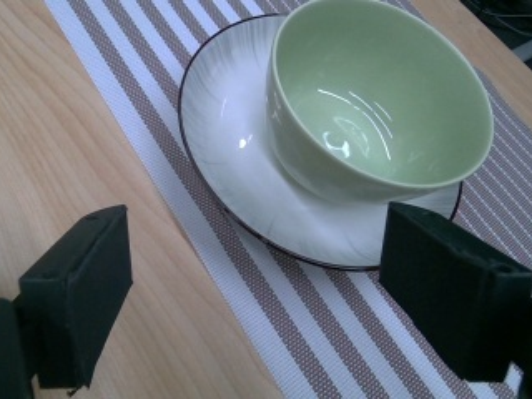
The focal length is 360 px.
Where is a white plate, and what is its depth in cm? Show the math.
Pixel: (330, 233)
Endpoints: (210, 38), (334, 266)
Apparent size = sqrt((334 - 210)^2 + (266 - 38)^2) = 260 px
True size ≈ 15.6 cm
Distance = focal length * true size / apparent size = 360 * 15.6 / 260 = 21.6 cm
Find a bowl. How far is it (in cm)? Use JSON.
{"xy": [381, 128], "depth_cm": 24.7}
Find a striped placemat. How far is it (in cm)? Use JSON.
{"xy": [338, 343], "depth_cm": 19.9}
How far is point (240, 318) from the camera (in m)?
0.193
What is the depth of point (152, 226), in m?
0.203
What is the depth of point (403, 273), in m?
0.088
